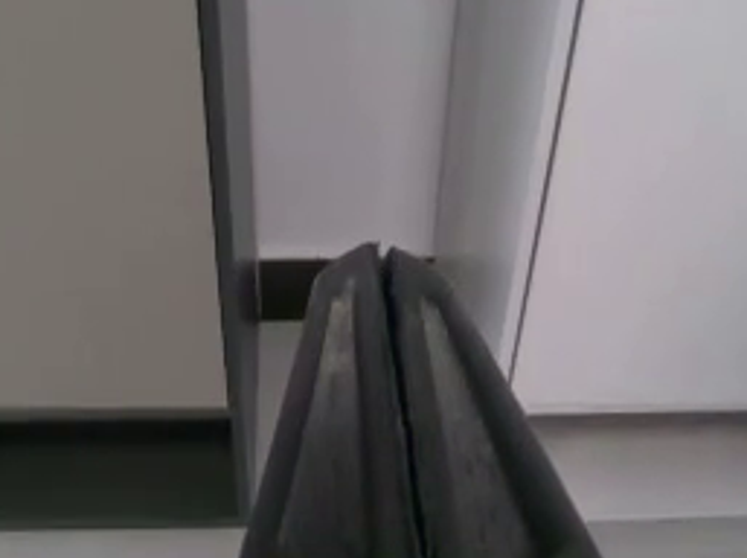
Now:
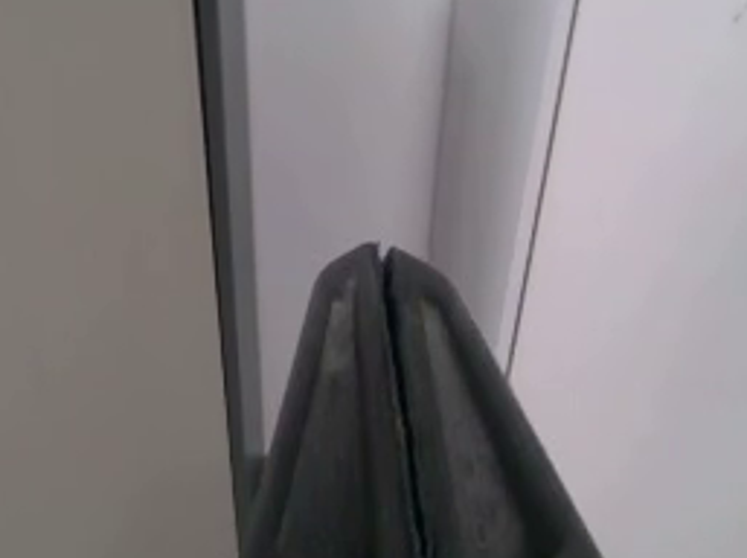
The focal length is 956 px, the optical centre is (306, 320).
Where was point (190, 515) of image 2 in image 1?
[155, 221]
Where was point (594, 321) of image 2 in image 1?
out of view
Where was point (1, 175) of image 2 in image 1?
out of view
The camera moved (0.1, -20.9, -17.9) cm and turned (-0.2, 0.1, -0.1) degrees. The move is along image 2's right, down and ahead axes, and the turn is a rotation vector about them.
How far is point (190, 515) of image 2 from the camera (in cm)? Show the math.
In image 1: (155, 221)
Lens distortion: small
Corrected for the turn = (155, 221) rotated by (0.2, -0.1, 0.1) degrees = (153, 217)
Parallax in y = 217 - 515 = -298 px
Pixels from centre = 217 - 320 = -103 px
Depth = (focal length * move down - pixels from centre * move ahead) / parallax = (956 * (-20.9) - (-103) * (-17.9)) / (-298) = (-19980.4 - 1843.7) / (-298) = -21824.1 / (-298) = 73.2 cm
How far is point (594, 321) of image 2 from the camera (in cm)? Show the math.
In image 1: out of view, so can't triangulate
Depth ≈ 62.1 cm
